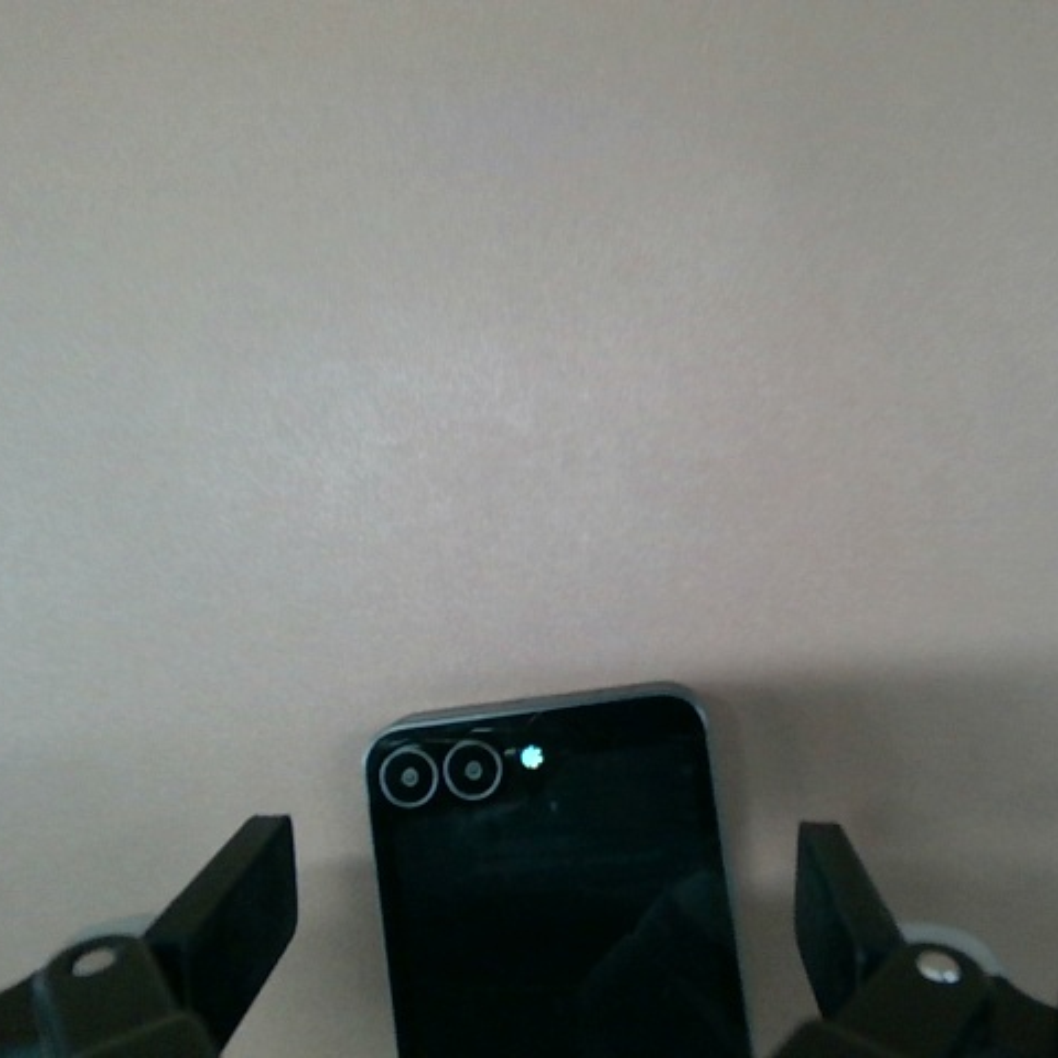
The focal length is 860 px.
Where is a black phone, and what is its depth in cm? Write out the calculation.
Pixel: (556, 893)
Endpoints: (383, 908), (724, 867)
Span in the image = √((724 - 383)² + (908 - 867)²) = 343 px
Real span ≈ 7.2 cm
Distance from the camera = focal length · real span / span in the image = 860 · 7.2 / 343 = 18.1 cm
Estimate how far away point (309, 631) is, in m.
0.19
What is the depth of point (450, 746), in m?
0.18
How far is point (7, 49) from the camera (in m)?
0.21
